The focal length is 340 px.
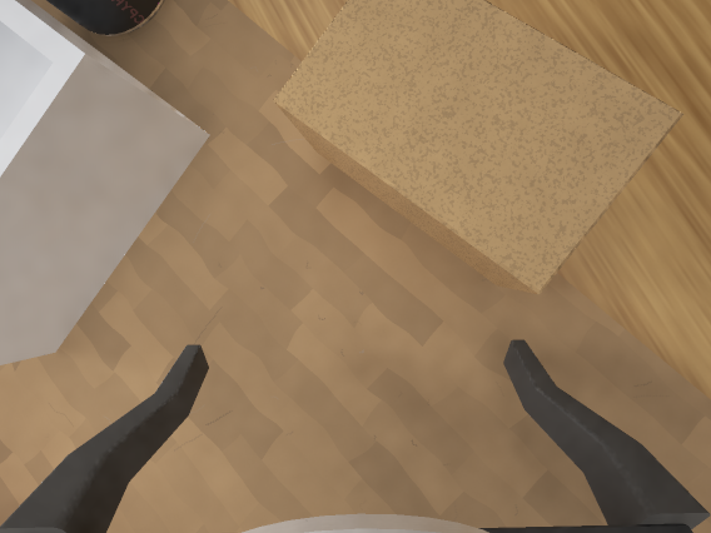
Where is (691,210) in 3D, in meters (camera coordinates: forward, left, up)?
(0.111, -0.114, 0.019)

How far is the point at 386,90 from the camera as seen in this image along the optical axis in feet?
0.274

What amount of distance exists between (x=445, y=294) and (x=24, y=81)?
212mm

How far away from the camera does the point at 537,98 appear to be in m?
0.077

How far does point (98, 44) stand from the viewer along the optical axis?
0.151 m

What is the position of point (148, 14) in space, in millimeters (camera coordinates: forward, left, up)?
(140, 89, 109)

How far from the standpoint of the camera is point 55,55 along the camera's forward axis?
8.8 cm

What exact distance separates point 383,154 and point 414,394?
8.6cm

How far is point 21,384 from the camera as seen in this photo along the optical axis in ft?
0.510

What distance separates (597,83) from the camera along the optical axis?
75 millimetres

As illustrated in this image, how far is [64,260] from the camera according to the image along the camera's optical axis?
0.125m

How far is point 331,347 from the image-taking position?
0.131m

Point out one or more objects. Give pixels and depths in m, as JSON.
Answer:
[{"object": "box", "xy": [471, 121], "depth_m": 0.080}, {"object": "bin", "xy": [34, 180], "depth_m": 0.098}]
